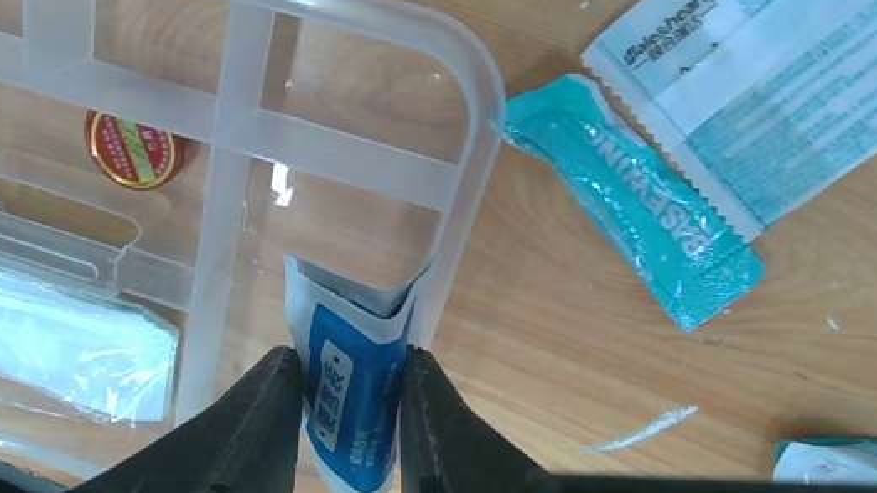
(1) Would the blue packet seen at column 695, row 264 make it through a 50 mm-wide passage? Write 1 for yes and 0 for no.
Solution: 1
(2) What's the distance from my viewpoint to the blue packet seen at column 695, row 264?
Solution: roughly 172 mm
